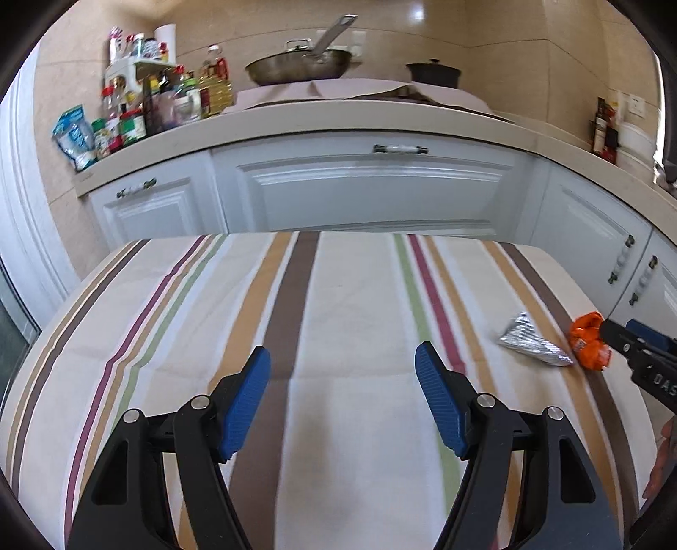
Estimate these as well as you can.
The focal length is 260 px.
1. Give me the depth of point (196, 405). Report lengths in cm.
6.9 centimeters.
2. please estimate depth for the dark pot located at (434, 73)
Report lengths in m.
0.561 meters.
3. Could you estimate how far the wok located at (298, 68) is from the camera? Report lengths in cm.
48.4 centimeters.
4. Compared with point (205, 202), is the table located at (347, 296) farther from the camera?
No.
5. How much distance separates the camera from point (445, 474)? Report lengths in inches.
4.5 inches.
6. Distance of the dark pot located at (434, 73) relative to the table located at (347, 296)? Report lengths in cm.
78.2 centimeters.
